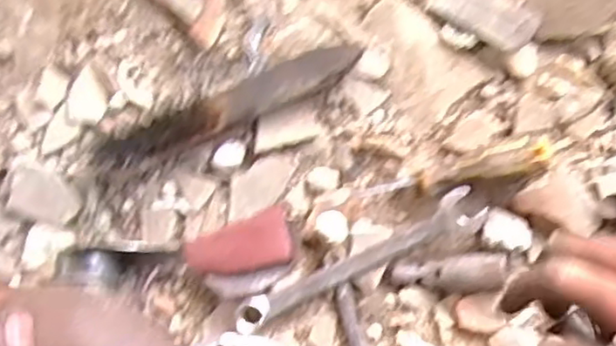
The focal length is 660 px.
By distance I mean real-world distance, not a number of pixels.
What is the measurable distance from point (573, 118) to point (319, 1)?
0.22 m

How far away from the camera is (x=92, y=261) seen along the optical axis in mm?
531

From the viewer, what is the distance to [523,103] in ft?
1.63

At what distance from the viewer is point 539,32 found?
1.621ft

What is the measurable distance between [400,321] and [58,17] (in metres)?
0.39

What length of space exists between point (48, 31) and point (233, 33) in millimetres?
165

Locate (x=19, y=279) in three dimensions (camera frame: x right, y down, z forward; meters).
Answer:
(-0.246, 0.092, 0.579)

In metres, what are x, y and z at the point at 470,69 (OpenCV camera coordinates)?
(0.125, -0.080, 0.506)

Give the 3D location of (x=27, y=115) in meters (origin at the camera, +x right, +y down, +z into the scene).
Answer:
(-0.237, -0.048, 0.579)

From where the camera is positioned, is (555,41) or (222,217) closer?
(555,41)

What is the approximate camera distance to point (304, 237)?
0.53m

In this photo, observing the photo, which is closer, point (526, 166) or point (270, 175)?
point (526, 166)

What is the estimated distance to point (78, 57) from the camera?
1.877 ft

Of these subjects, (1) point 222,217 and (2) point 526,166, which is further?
(1) point 222,217

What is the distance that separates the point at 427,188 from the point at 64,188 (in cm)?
30.5

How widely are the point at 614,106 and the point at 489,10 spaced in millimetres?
119

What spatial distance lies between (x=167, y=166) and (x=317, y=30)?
0.551 ft

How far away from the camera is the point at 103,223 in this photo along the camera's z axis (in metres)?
0.57

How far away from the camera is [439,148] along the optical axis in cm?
51.6

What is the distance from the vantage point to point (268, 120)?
0.54 meters

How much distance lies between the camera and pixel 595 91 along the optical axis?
487mm
